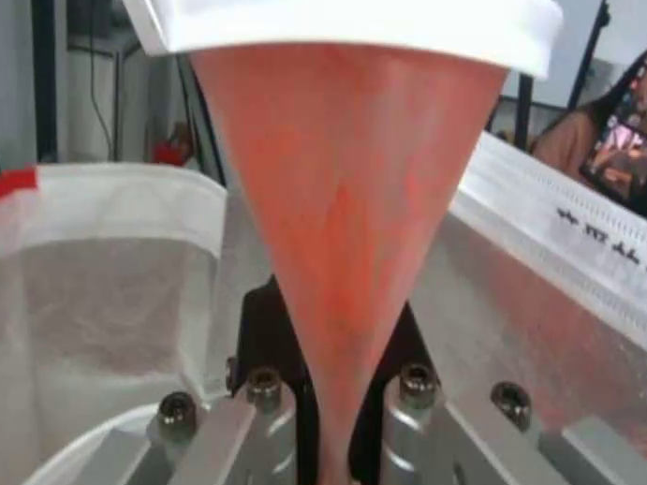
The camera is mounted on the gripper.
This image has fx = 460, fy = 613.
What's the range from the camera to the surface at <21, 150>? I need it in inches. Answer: 43.0 inches.
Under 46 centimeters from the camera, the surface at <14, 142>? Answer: No.
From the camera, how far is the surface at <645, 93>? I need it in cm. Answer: 136.8 centimeters.
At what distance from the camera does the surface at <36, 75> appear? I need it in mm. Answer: 1072 millimeters.
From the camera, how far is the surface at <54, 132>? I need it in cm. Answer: 115.0 centimeters.
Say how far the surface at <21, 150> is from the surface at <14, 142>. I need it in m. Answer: 0.035 meters.
